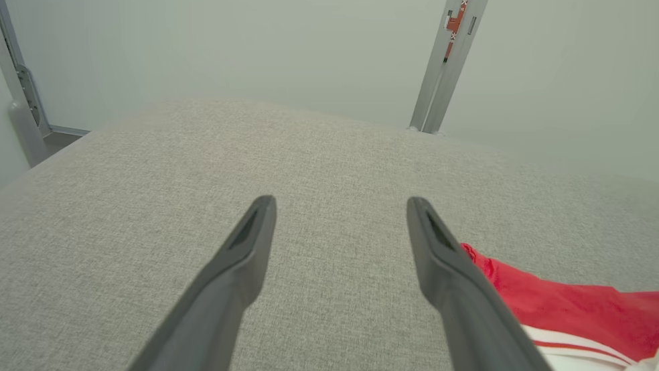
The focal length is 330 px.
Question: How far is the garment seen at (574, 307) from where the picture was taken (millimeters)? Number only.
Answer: 216

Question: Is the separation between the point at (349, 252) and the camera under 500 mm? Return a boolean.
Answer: true

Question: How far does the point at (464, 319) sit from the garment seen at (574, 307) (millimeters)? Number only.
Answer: 210

